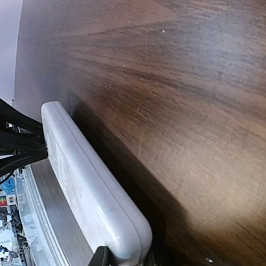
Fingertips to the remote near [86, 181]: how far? 0.040 m
